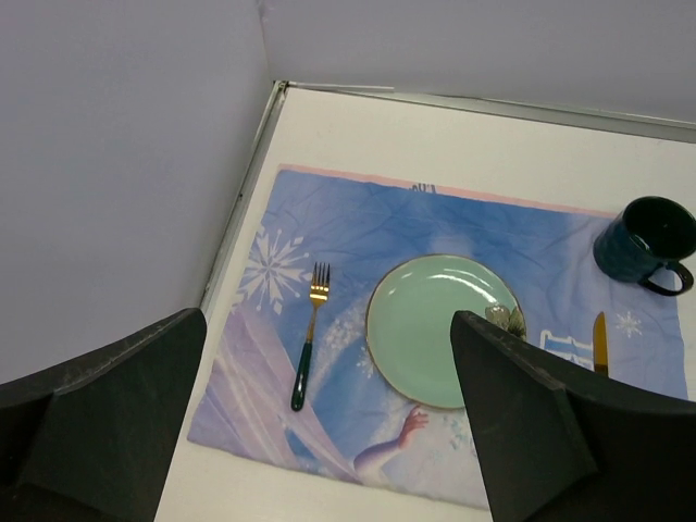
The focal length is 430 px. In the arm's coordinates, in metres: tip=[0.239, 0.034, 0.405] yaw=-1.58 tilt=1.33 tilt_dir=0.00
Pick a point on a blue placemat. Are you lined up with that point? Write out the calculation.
Blue placemat: pixel (356, 432)
Where the gripper would land if lowered straight down: (346, 425)
Gap right in the picture ≈ 0.010 m
Gap up in the picture ≈ -0.007 m
Picture right, in the arm's axes = (cos(yaw), sin(yaw)) = (cos(-1.58), sin(-1.58)) = (-0.009, -1.000)
Picture up, in the arm's axes = (-sin(yaw), cos(yaw)) = (1.000, -0.009)
Move = gap right × picture right + gap up × picture up = 0.010 × (-0.009, -1.000) + (-0.007) × (1.000, -0.009) = (-0.007, -0.010) m
Target = tip + move = (0.239, 0.034) + (-0.007, -0.010) = (0.232, 0.024) m
Length of the move = √((-0.007)² + (-0.010)²) = 0.012 m
Lined up (within 0.02 m)? 0.012 < 0.02, so yes
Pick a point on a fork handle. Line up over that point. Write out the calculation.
Fork handle: pixel (302, 370)
Where the gripper would land if lowered straight down: (346, 425)
Gap right in the picture ≈ -0.055 m
Gap up in the picture ≈ 0.065 m
Picture right, in the arm's axes = (cos(yaw), sin(yaw)) = (cos(-1.58), sin(-1.58)) = (-0.009, -1.000)
Picture up, in the arm's axes = (-sin(yaw), cos(yaw)) = (1.000, -0.009)
Move = gap right × picture right + gap up × picture up = -0.055 × (-0.009, -1.000) + 0.065 × (1.000, -0.009) = (0.065, 0.054) m
Target = tip + move = (0.239, 0.034) + (0.065, 0.054) = (0.304, 0.088) m
Length of the move = √(0.065² + 0.054²) = 0.085 m
Already lined up (within 0.02 m)? 0.085 ≥ 0.02, so no
